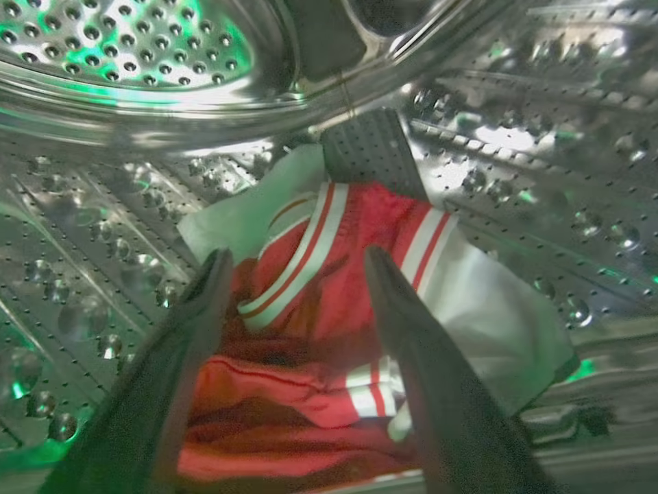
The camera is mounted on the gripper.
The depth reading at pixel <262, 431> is 13.3 cm.
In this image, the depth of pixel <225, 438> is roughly 12.9 cm.
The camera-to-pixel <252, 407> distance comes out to 13.8 cm.
